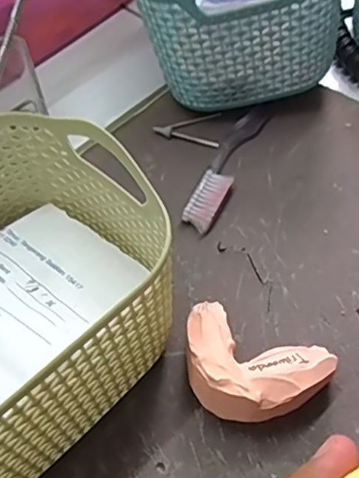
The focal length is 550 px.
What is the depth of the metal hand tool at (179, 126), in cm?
34.2
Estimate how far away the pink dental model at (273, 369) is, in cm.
24.7
